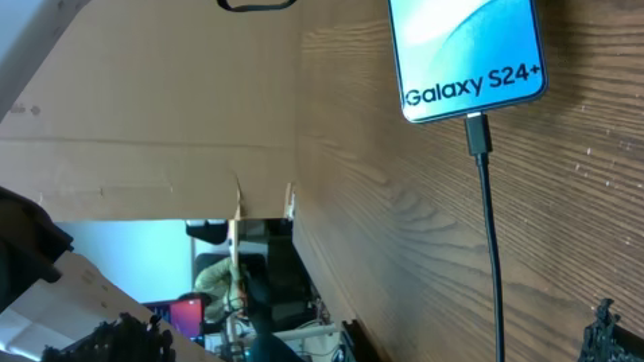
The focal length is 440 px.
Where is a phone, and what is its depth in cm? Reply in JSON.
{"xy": [462, 8], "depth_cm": 22.5}
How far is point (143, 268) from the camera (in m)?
3.224
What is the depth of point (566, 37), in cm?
23.7
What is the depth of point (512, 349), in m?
0.277
